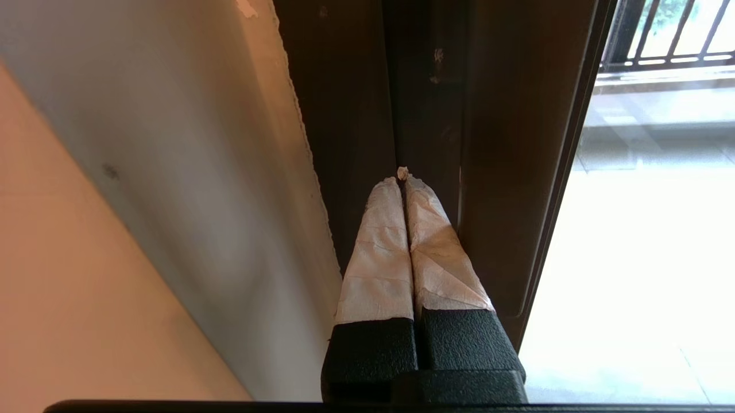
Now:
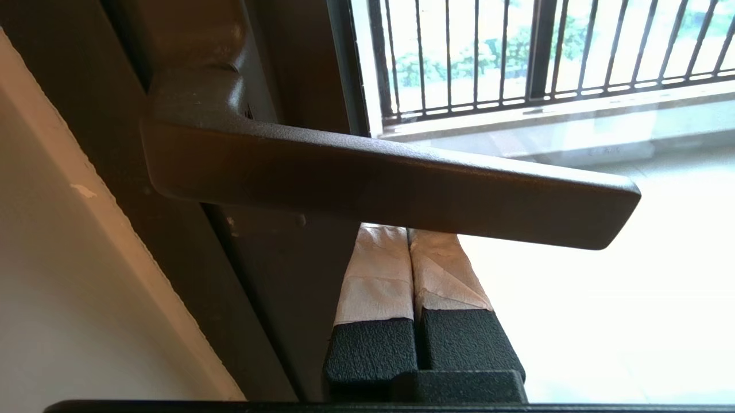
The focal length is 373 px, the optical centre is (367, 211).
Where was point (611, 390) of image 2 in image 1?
[666, 378]
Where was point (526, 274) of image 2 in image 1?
[582, 250]
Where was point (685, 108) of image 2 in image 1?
out of view
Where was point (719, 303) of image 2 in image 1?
out of view
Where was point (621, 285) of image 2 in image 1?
[689, 273]
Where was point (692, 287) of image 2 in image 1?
out of view
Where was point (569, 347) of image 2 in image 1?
[623, 329]
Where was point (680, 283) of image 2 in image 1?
out of view
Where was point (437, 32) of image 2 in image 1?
out of view
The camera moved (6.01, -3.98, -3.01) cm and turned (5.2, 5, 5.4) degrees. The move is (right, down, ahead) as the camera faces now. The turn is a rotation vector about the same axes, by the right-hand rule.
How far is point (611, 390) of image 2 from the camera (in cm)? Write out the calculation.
Match in image 1: (666, 378)
Lens distortion: small
With the camera's turn undone = (666, 378) rotated by (-5.2, -5, -5.4) degrees = (642, 380)
Shift in x = 642 − 611 = 31 px
Pixels from centre = 642 − 367 = 275 px
Depth = (focal length × move right − pixels from centre × move ahead) ÷ shift = (373 × 6.01 − 275 × (-3.01)) ÷ 31 = (2241.73 − (-827.75)) ÷ 31 = 3069.48 ÷ 31 = 99.0 cm
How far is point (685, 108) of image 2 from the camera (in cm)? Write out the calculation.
Match in image 1: out of view, so can't triangulate
Estimated depth ≈ 163.8 cm
